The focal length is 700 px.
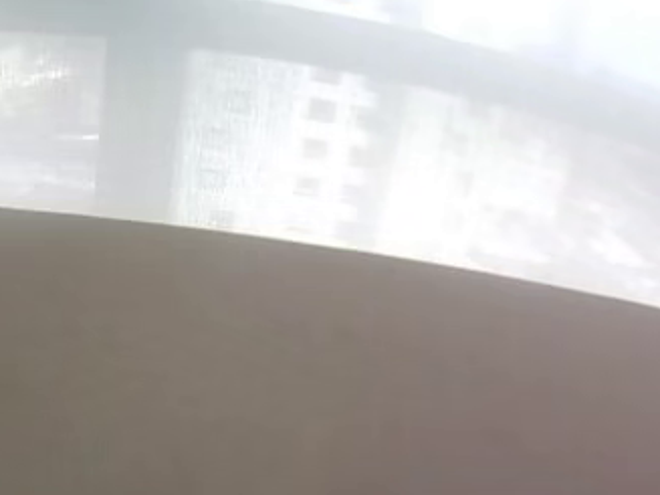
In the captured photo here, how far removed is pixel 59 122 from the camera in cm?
70.0

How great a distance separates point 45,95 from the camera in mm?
687

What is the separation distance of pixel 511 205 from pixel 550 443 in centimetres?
46.1

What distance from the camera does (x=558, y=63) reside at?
0.76 meters

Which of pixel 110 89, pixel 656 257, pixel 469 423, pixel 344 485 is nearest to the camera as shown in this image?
pixel 344 485

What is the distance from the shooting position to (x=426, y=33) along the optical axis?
0.73 meters

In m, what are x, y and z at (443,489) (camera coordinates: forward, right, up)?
(0.329, 0.059, -0.117)

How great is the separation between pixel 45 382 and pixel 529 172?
0.63 meters

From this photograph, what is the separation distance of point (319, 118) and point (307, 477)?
49.7 cm

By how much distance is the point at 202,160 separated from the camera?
2.438ft

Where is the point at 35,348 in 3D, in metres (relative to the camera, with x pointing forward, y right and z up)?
(0.362, -0.164, -0.055)

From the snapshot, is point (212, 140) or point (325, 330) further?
point (212, 140)

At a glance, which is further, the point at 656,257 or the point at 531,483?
the point at 656,257

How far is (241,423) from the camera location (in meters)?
0.34

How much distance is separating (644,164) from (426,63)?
1.025ft

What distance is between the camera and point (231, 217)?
0.77 meters

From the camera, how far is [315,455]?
13.03 inches

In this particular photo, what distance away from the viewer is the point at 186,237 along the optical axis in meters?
0.56

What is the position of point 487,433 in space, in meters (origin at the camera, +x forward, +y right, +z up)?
(0.386, 0.093, -0.103)

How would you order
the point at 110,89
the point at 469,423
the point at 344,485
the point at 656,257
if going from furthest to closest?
the point at 656,257 > the point at 110,89 > the point at 469,423 > the point at 344,485

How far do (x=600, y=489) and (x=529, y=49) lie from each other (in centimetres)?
53.4

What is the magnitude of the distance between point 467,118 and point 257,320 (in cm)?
42.5

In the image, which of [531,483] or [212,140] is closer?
[531,483]
